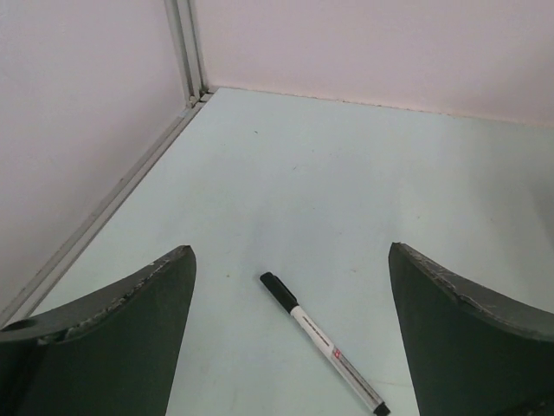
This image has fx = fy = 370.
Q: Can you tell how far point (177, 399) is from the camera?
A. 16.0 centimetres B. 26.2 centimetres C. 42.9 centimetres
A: B
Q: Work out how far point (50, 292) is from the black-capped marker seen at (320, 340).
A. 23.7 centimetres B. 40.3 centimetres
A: A
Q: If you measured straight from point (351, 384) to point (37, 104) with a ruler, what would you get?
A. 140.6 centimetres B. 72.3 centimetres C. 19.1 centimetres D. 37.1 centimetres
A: D
